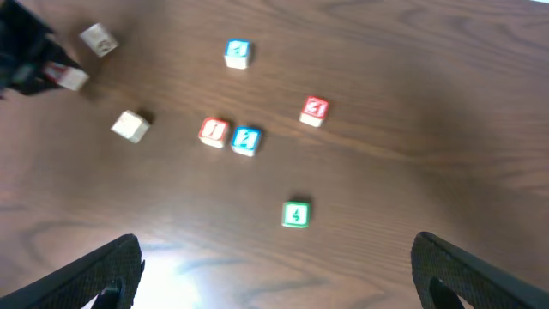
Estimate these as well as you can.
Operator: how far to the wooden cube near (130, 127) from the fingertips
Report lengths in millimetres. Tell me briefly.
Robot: Close to 354 millimetres.
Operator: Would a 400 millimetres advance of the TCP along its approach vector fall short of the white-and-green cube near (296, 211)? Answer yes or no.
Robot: no
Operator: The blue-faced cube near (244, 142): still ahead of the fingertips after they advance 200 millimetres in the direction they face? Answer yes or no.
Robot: yes
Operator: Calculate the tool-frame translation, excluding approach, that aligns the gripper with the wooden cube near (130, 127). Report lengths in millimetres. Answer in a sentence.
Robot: It's 197 millimetres left and 55 millimetres down in the gripper's frame.
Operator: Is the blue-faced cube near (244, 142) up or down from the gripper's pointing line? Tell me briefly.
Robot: The gripper should go down.
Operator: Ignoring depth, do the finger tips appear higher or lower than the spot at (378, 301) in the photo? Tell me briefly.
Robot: In the photo, the finger tips appear higher than the spot at (378, 301).
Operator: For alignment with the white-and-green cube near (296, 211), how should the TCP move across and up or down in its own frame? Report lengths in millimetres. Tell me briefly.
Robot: Move the gripper 30 millimetres right and 144 millimetres down.
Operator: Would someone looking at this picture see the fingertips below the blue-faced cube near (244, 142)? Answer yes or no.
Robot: Yes.
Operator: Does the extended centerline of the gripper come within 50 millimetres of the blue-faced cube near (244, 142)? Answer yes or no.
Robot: no
